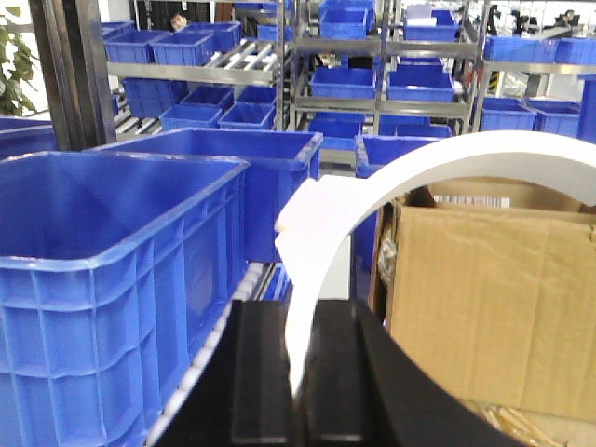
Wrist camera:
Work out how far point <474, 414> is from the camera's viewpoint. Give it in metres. I'd say 0.074 metres.
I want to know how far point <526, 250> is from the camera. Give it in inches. About 13.9 inches.
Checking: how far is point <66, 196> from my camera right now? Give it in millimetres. Close to 678 millimetres.
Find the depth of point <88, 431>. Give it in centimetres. Roughly 32.7 centimetres from the viewpoint.
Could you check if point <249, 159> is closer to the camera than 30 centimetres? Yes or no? no
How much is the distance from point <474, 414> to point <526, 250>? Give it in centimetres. Somewhere around 31.3 centimetres.
